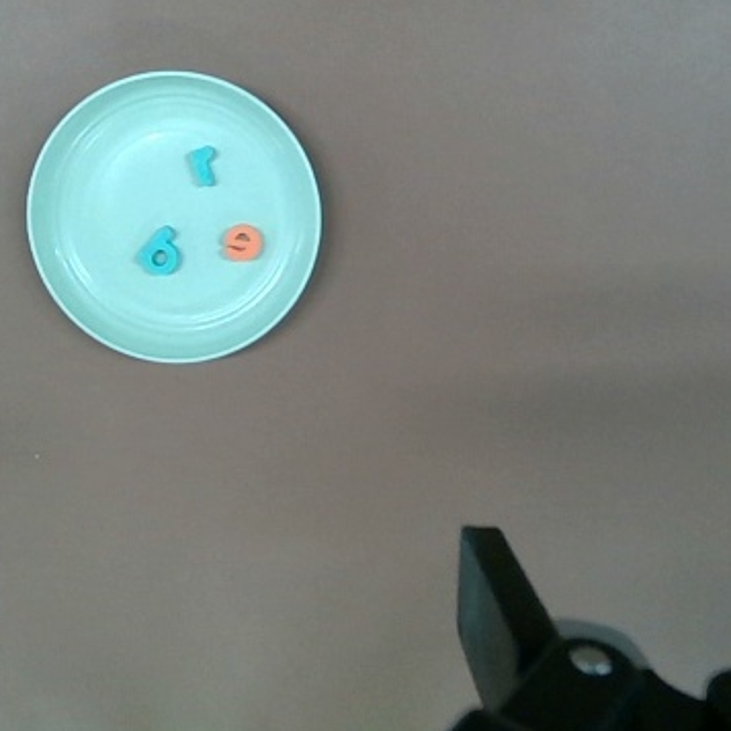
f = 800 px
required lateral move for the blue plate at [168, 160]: left
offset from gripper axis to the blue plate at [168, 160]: left: 6.6 cm and up: 8.0 cm
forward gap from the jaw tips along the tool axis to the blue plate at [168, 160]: 39.6 cm
